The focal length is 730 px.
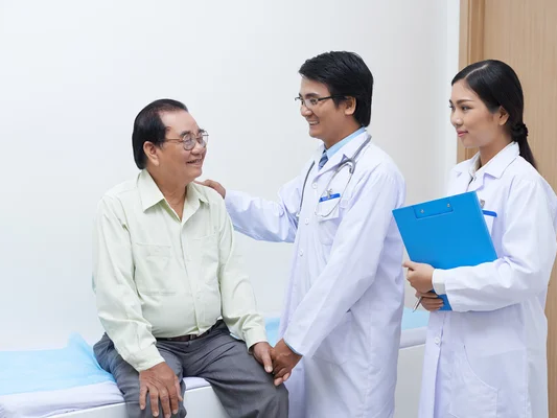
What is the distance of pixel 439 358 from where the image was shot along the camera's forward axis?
1960mm

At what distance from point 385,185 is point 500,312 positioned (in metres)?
0.47

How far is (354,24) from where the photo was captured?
331 centimetres

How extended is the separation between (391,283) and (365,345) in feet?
0.64

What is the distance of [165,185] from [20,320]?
77cm

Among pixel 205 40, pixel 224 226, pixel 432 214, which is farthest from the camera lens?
pixel 205 40

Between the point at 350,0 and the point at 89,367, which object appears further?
the point at 350,0

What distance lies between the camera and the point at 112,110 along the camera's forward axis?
262cm

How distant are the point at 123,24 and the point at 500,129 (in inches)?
54.9

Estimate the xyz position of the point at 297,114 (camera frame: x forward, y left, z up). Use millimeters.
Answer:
(3119, -80, 402)

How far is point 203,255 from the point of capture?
2.14m

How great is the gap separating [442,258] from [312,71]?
26.8 inches

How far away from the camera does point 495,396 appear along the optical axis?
1.86m

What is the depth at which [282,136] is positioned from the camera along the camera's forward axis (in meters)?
3.08

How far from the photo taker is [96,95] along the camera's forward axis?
259 cm

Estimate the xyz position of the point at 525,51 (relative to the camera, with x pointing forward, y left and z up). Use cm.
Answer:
(333, -112, 71)

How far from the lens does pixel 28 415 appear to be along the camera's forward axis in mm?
1789

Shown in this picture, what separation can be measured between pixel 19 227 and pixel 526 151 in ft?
5.32

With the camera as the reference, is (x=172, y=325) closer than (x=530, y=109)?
Yes

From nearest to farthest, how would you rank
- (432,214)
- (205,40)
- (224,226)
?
(432,214) < (224,226) < (205,40)

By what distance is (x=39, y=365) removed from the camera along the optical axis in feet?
7.15

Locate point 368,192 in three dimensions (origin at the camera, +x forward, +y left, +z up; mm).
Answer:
(2071, -253, 46)

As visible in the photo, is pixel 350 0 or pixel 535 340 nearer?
pixel 535 340
